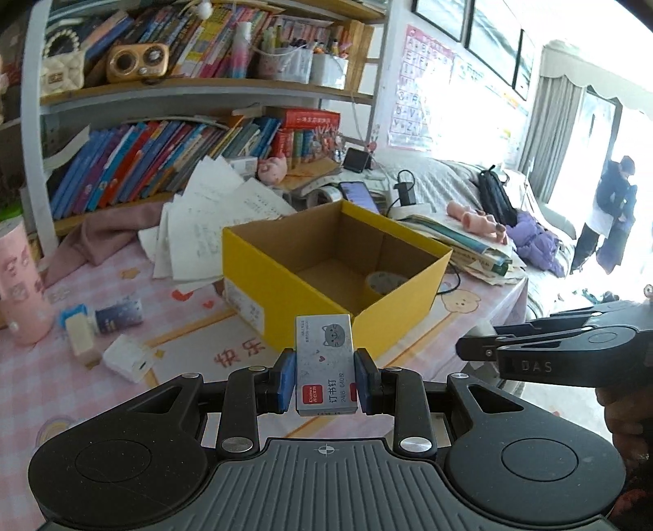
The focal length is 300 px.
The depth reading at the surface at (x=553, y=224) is 253 cm.
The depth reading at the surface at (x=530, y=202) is 220 cm.
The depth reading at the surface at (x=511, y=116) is 218 cm.
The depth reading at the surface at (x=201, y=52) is 53 cm.
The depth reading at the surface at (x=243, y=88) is 65 cm.
